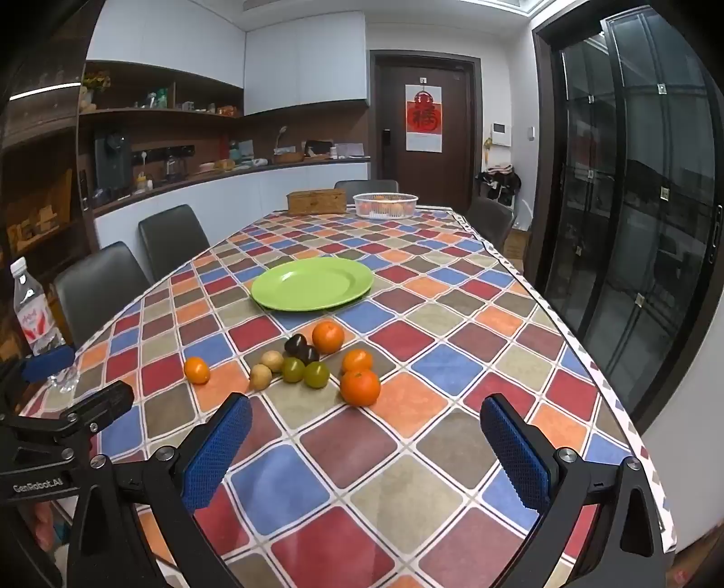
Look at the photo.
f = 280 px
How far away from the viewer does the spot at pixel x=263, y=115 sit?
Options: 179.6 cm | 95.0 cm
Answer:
179.6 cm
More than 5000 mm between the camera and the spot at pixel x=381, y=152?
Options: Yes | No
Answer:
No
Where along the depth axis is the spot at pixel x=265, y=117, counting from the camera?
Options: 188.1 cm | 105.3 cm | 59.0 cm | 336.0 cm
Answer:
188.1 cm
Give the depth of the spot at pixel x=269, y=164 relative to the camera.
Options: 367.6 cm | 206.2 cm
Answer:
206.2 cm
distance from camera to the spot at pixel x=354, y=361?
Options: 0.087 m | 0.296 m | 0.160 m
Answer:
0.296 m
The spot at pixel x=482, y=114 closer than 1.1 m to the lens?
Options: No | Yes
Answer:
No
